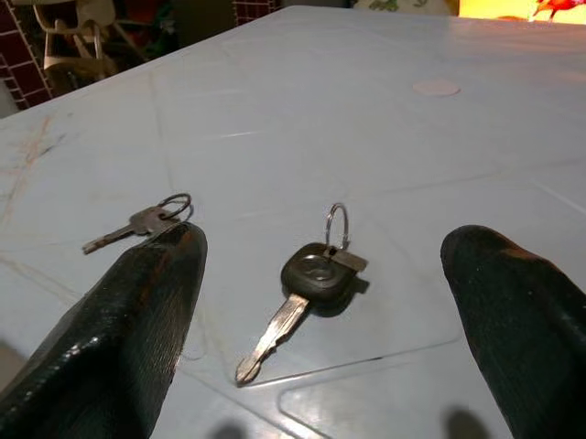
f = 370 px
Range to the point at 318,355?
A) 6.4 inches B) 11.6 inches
A)
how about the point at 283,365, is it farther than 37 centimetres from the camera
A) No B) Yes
A)
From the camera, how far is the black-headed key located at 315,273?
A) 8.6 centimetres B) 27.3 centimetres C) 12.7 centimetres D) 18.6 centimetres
D)
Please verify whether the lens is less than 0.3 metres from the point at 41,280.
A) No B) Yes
B)
